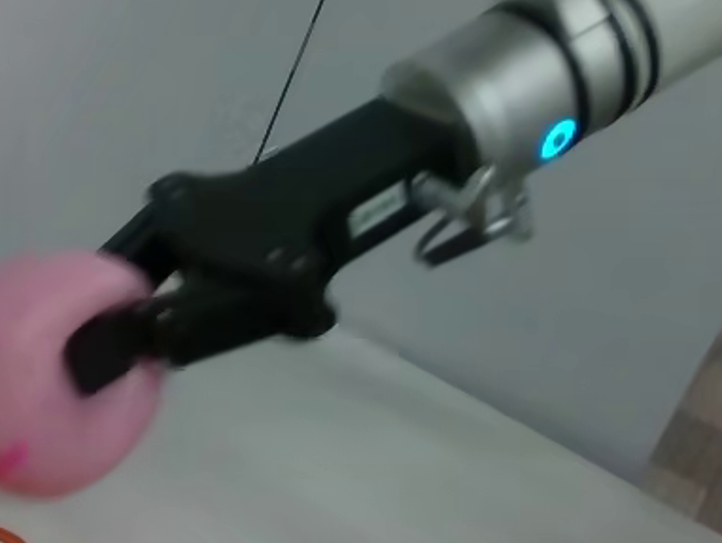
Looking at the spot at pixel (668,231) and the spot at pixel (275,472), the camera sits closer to the spot at pixel (275,472).
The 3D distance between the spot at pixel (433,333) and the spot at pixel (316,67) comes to 9.5 inches.
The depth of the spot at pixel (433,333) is 37.5 inches.
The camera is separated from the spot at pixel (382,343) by 38.3 inches.
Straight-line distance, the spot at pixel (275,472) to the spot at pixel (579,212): 14.1 inches.
